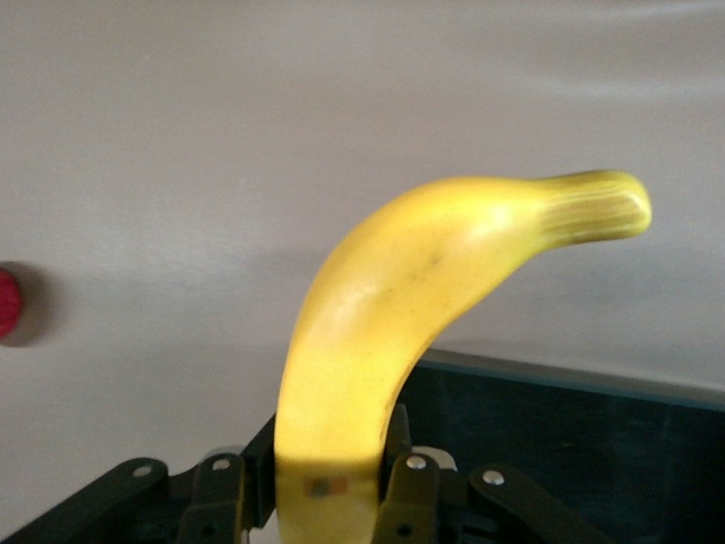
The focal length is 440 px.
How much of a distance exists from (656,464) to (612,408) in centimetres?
5.3

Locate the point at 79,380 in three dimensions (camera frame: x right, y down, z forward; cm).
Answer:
(-23.3, 8.4, 35.5)

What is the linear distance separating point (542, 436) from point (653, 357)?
0.111m

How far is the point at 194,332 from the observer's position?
0.350 metres

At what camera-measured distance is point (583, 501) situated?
318 millimetres

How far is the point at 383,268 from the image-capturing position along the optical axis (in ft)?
0.362

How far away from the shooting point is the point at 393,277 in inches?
4.31

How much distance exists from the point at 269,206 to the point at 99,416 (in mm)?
220

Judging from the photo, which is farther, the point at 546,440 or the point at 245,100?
the point at 245,100

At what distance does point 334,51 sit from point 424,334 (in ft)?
0.984

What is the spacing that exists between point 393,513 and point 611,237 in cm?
8.5

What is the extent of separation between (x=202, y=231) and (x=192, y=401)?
136 mm

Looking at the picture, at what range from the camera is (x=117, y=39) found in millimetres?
350

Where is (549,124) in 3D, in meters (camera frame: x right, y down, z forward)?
(0.141, -0.118, 0.336)

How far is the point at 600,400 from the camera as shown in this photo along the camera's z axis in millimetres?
304

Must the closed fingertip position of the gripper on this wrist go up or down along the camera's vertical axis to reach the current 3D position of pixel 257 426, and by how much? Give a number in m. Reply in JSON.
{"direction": "down", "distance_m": 0.057}

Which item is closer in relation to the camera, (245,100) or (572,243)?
(572,243)

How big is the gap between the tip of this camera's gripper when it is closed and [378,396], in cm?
5.9

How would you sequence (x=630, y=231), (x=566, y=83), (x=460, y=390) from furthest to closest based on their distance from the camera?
(x=566, y=83)
(x=460, y=390)
(x=630, y=231)

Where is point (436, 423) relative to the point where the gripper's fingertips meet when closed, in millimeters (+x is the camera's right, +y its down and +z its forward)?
(61, 44, 152)

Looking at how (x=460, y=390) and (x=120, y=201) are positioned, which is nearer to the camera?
(x=460, y=390)

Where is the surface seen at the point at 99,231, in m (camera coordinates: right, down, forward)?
(-0.216, -0.036, 0.352)

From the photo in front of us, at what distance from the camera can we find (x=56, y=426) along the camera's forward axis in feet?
1.168

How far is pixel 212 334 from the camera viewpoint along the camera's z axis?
1.146 feet

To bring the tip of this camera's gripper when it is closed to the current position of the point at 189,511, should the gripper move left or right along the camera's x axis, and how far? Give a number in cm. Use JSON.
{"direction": "left", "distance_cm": 2.6}

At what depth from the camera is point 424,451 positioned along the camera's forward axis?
134 millimetres

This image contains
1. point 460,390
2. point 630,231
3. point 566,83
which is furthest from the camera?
point 566,83
